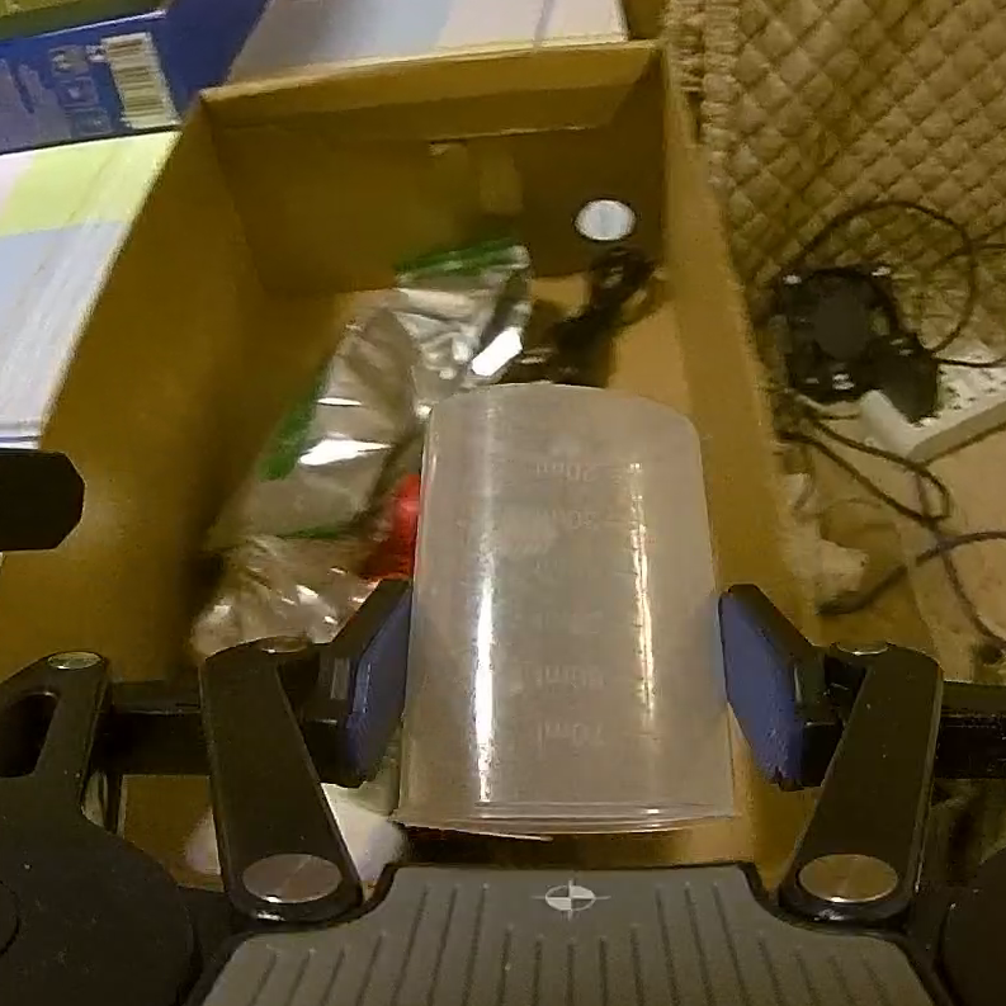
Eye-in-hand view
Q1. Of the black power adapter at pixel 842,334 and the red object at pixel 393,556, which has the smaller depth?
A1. The red object.

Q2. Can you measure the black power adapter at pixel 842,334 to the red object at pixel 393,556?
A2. Approx. 0.576 m.

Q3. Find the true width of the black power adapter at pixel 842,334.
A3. Approx. 0.129 m.

